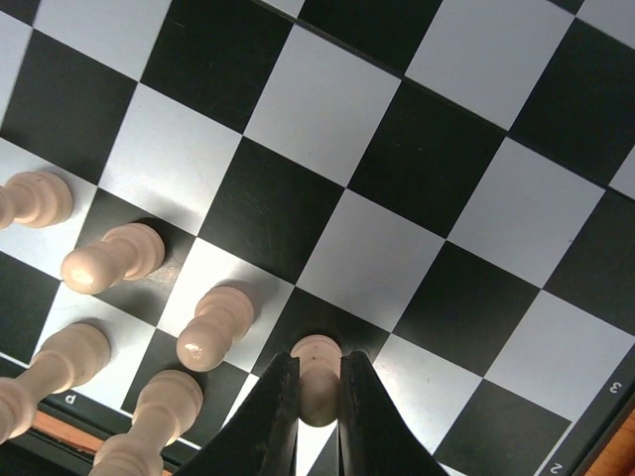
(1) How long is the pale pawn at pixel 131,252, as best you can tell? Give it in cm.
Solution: ~2.7cm
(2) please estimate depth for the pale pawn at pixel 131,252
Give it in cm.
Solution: ~9.9cm
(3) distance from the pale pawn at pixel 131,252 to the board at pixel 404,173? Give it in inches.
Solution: ~2.9in
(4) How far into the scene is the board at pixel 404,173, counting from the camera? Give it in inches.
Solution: ~4.2in
